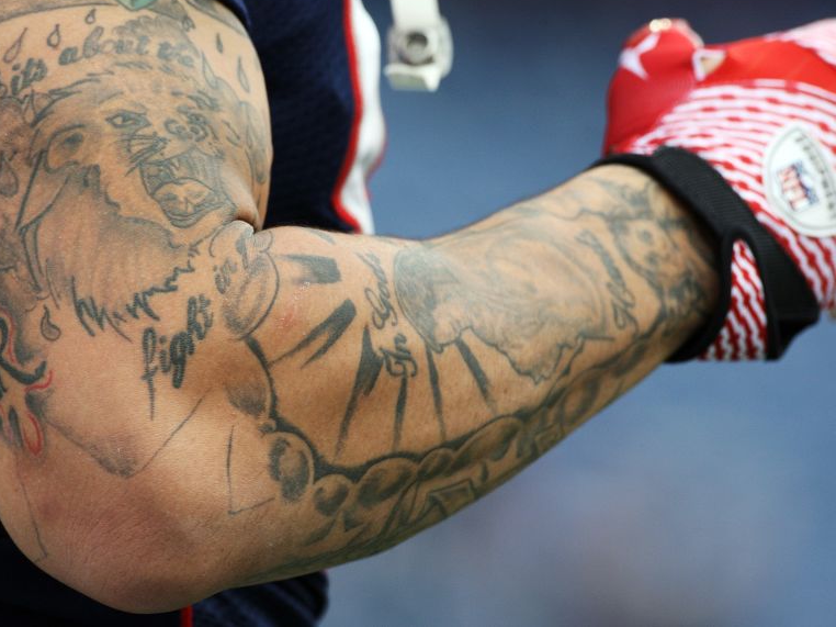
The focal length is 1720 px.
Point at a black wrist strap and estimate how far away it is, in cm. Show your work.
Pixel: (726, 232)
Edges: (663, 148), (792, 337)
Size in the image = √((792 − 663)² + (337 − 148)²) = 229 px
Actual size ≈ 9.5 cm
Depth = focal length × actual size / size in the image = 1720 × 9.5 / 229 = 71.4 cm
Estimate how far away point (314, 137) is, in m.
0.714
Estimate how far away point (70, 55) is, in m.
0.553
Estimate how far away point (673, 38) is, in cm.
87.4
